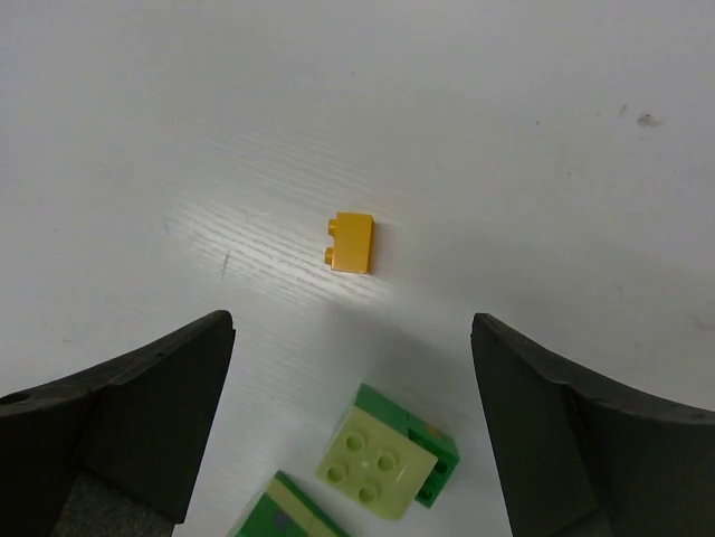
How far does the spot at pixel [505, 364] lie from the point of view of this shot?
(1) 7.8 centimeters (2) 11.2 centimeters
(2)
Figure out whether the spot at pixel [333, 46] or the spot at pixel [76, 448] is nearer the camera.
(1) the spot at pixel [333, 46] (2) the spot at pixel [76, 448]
(2)
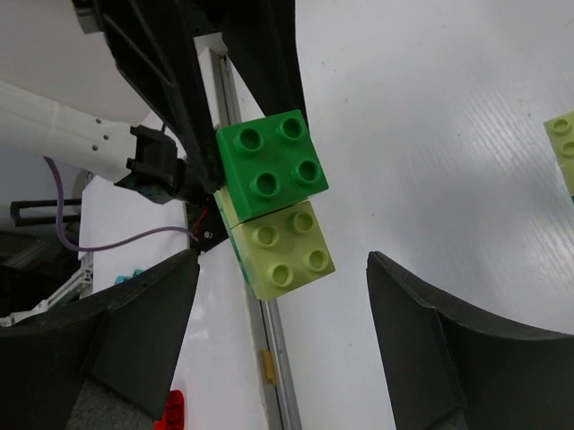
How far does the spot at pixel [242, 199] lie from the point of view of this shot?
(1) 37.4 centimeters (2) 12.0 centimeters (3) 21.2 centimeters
(2)
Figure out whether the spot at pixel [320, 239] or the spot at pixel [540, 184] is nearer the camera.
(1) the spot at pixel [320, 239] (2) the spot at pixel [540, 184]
(1)
